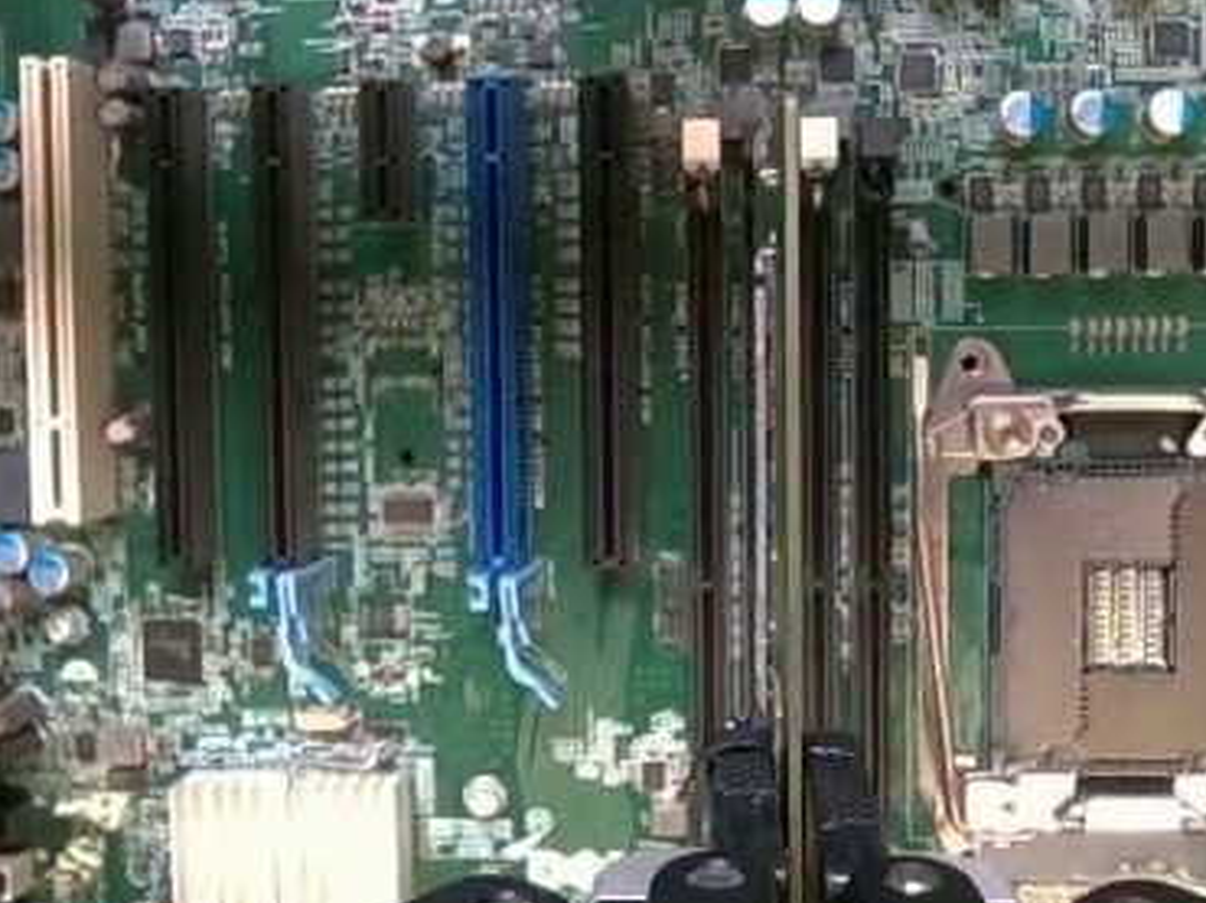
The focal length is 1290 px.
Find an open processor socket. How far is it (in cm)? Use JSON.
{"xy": [1126, 575], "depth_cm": 23.6}
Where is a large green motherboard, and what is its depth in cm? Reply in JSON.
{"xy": [415, 412], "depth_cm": 24.5}
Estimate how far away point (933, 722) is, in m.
0.239
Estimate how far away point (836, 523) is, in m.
0.239
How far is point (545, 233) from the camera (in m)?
0.242
